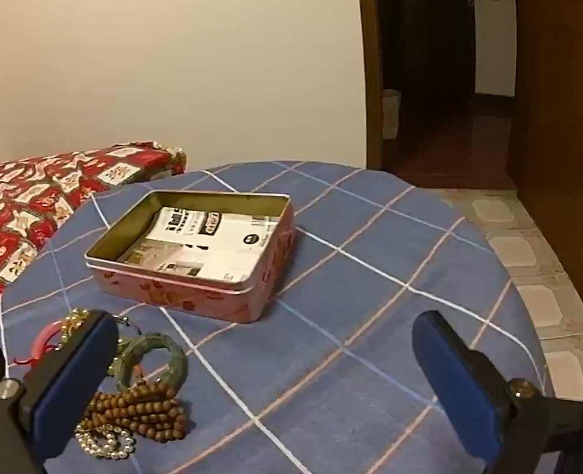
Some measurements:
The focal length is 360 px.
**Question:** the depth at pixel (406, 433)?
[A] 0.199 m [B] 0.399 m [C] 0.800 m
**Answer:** A

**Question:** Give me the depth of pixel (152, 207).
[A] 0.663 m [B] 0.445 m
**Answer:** B

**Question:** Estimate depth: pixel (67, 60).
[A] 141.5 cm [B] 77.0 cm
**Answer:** A

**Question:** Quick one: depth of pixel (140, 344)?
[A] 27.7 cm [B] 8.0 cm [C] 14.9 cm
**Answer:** A

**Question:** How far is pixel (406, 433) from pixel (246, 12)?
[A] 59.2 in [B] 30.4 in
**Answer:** A

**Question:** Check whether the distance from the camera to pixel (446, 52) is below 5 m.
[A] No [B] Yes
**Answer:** B

